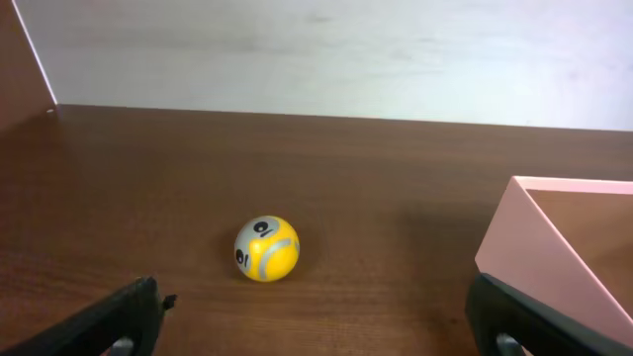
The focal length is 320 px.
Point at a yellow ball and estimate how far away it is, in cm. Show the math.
Location: (267, 241)
Edges: (234, 248), (299, 248)
Span in the image = 299 - 234 = 65 px
Real span: about 5.7 cm
Depth = focal length * real span / span in the image = 320 * 5.7 / 65 = 28.1 cm
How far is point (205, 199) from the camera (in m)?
0.398
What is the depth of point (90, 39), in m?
0.573
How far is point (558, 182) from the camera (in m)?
0.269
